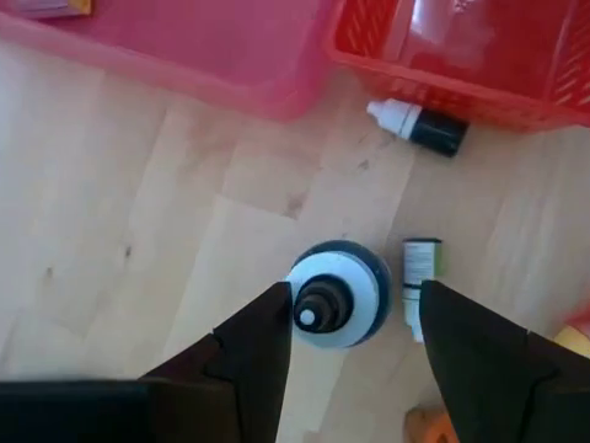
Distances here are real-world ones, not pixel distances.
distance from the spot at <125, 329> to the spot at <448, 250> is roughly 180mm
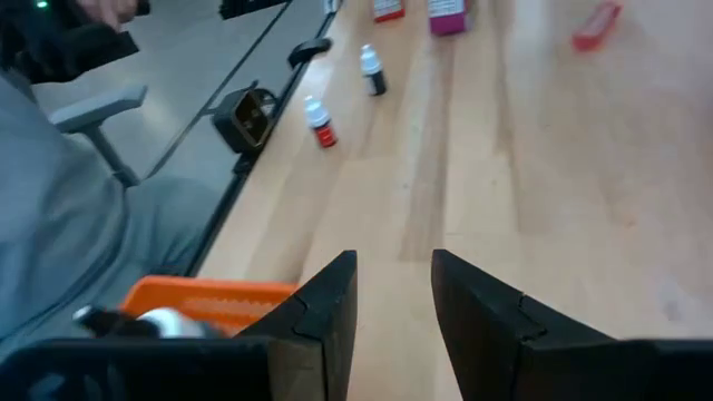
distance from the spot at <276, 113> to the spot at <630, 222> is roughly 336mm
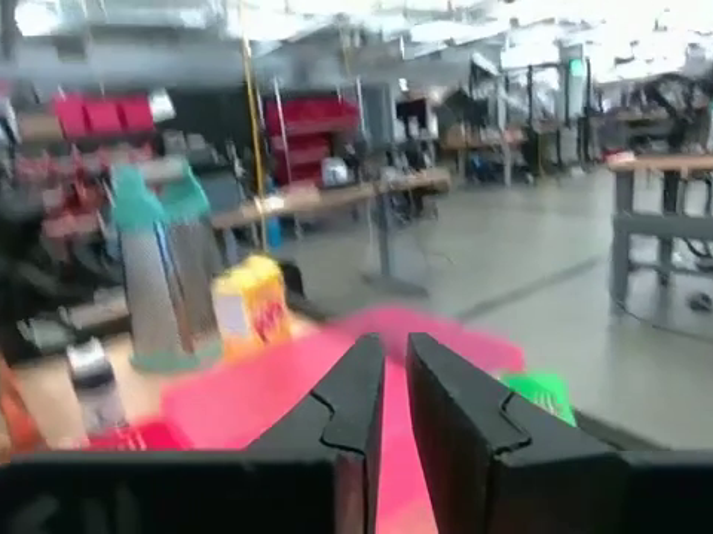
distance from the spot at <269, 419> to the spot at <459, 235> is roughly 4465mm
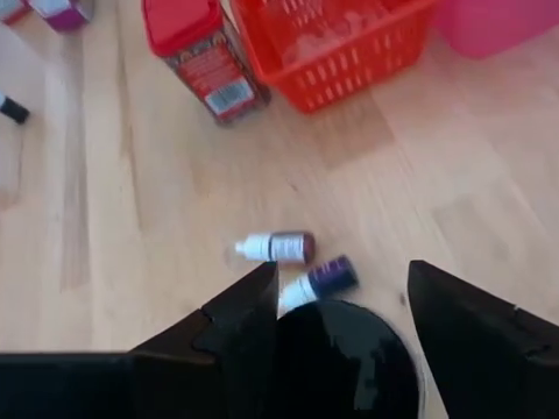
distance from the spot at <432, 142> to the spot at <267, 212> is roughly 112mm
